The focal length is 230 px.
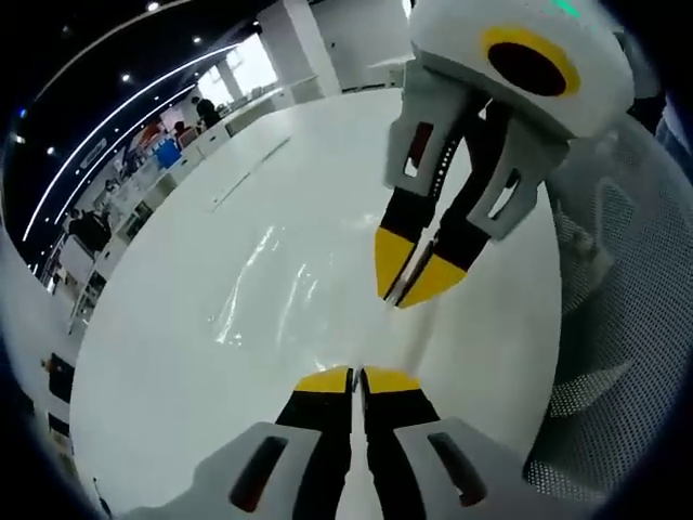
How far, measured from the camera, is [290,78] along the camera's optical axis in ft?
10.679

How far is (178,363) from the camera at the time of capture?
205 millimetres

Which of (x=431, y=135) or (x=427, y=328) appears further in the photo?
(x=427, y=328)

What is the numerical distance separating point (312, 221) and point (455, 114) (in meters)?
0.230

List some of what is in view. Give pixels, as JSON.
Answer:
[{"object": "table", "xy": [162, 358]}]

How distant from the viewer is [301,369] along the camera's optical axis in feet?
0.567

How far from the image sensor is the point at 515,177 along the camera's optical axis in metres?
0.078

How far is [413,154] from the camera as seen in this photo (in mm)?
96

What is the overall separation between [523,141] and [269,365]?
236 millimetres

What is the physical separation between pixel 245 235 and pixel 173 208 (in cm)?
50.6

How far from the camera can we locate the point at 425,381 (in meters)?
0.143

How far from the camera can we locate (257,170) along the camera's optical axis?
0.465m

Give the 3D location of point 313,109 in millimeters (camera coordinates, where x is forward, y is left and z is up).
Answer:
(723, 148, 567)

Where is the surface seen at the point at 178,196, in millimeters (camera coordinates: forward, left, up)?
(631, 633, 232)

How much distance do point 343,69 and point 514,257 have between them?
17.619ft

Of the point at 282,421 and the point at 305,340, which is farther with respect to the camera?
the point at 305,340

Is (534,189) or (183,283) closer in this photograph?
(534,189)

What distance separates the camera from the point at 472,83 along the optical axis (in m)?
0.063
